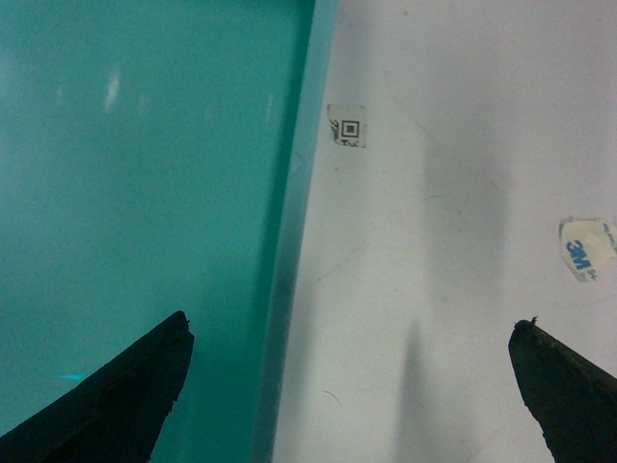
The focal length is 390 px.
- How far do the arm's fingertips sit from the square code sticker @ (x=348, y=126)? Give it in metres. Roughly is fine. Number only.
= 0.11
